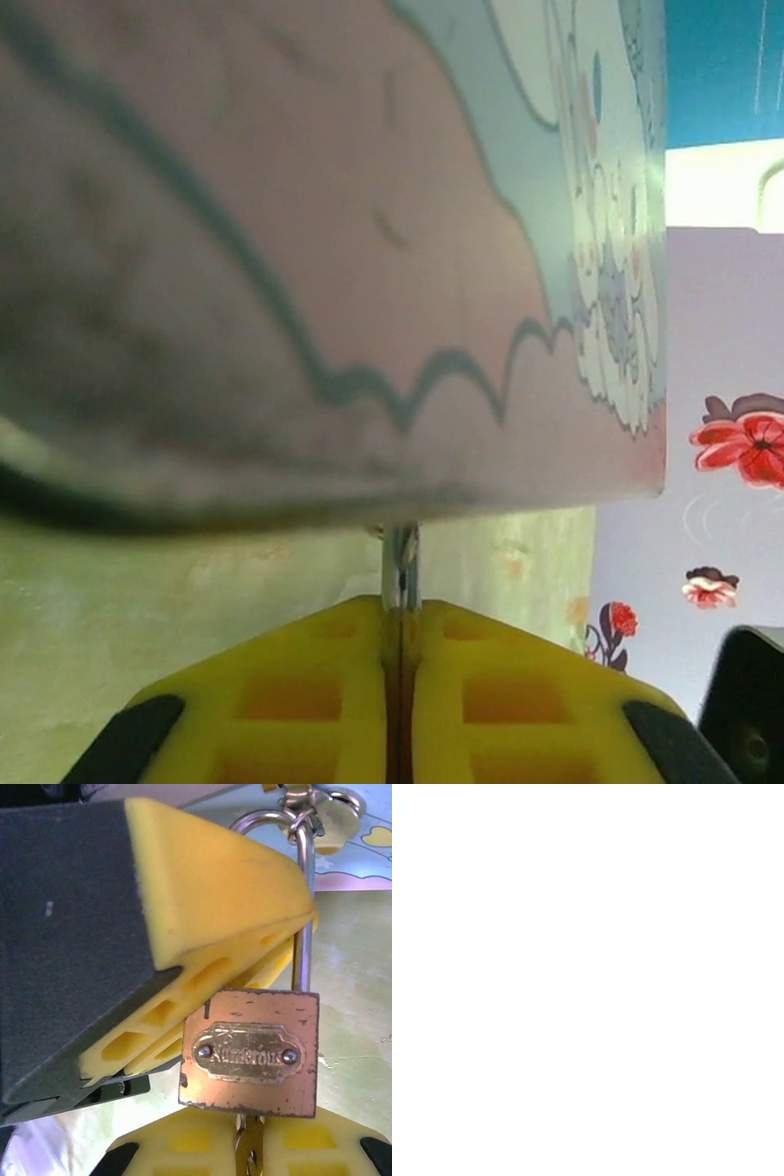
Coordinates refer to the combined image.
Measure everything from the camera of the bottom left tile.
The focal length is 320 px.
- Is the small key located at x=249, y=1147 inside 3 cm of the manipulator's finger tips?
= yes
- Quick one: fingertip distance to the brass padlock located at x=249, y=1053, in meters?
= 0.038
